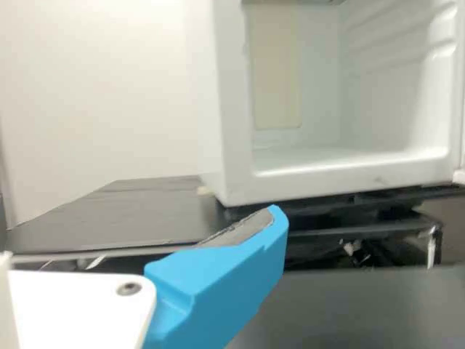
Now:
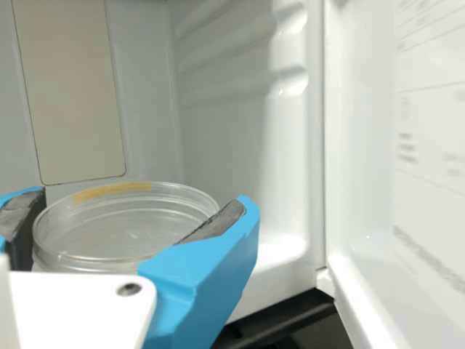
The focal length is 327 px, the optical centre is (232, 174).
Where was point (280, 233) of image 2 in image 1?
[428, 149]
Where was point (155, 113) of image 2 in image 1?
[327, 83]
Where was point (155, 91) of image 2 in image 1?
[328, 67]
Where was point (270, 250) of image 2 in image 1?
[421, 157]
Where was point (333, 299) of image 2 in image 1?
[464, 188]
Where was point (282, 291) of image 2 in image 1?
[429, 178]
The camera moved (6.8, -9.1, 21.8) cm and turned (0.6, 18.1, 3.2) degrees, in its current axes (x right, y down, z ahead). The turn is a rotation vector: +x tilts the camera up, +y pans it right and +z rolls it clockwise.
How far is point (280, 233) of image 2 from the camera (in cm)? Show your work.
In image 1: (428, 149)
Lens distortion: small
Without the rotation = (428, 149) rotated by (-0.6, -18.1, -3.2) degrees = (305, 148)
Parallax in y = 148 − 233 = -85 px
Pixels from centre = 148 − 174 = -26 px
Depth = (focal length × move down − pixels from centre × move ahead) ÷ parallax = (327 × (-9.1) − (-26) × 21.8) ÷ (-85) = (-2975.7 − (-566.8)) ÷ (-85) = -2408.9 ÷ (-85) = 28.3 cm
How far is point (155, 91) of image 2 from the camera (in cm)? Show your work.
In image 1: (328, 67)
Lens distortion: small
Without the rotation = (328, 67) rotated by (-0.6, -18.1, -3.2) degrees = (216, 73)
Parallax in x = 216 − 155 = 61 px
Pixels from centre = 216 − 232 = -16 px
Depth = (focal length × move right − pixels from centre × move ahead) ÷ parallax = (327 × 6.8 − (-16) × 21.8) ÷ 61 = (2223.6 − (-348.8)) ÷ 61 = 2572.4 ÷ 61 = 42.2 cm
